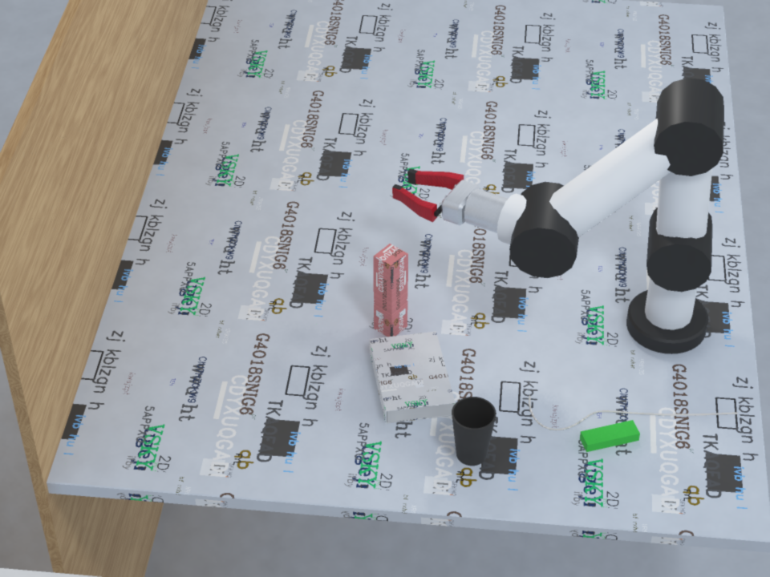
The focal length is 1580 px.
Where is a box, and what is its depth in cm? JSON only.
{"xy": [391, 290], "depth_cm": 276.1}
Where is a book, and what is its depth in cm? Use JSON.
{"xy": [411, 377], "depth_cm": 273.1}
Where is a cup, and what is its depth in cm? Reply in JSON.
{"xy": [472, 429], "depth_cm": 255.0}
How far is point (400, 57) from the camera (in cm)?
348.2
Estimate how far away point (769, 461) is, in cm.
364.1
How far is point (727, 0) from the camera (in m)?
5.041
